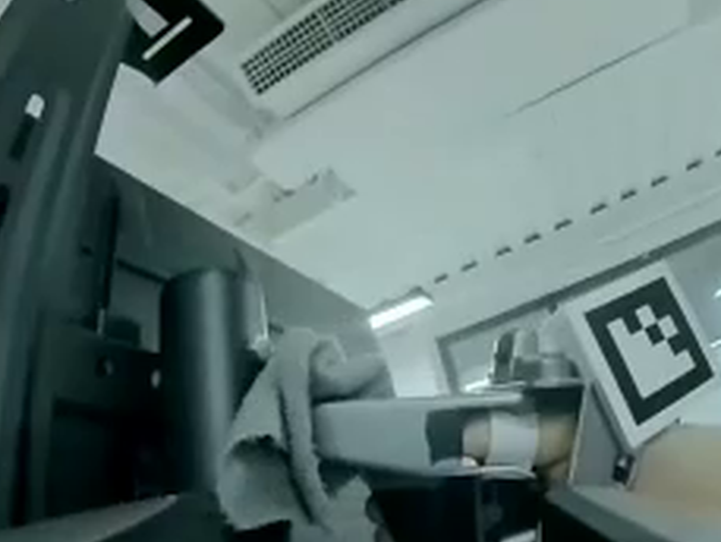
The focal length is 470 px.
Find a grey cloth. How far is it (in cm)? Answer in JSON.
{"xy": [275, 480], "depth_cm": 17.0}
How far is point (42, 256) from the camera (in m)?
0.17
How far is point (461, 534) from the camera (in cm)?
19.9
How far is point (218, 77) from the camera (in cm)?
167.0
